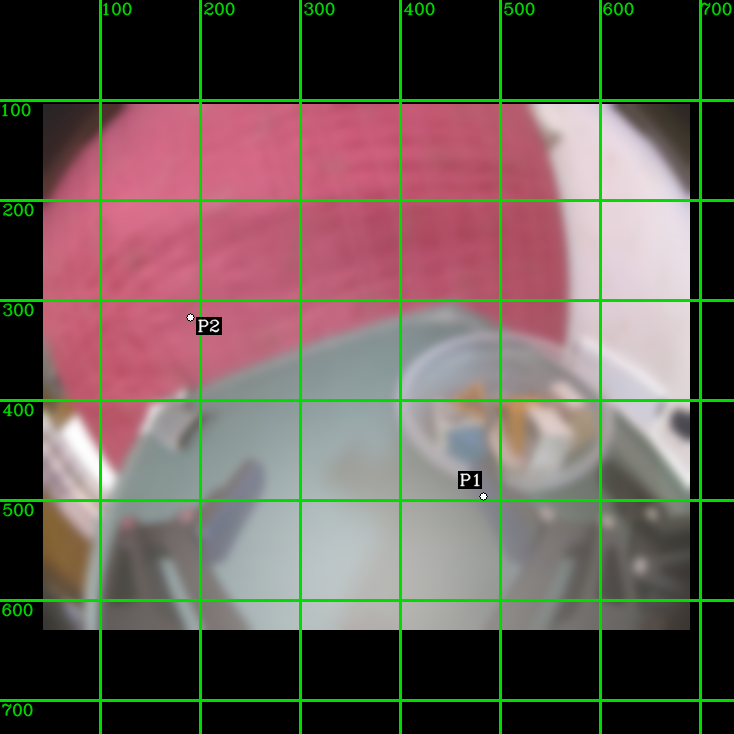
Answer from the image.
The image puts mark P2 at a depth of 40.4 cm.
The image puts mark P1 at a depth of 9.0 cm.
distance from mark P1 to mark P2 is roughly 55.5 cm
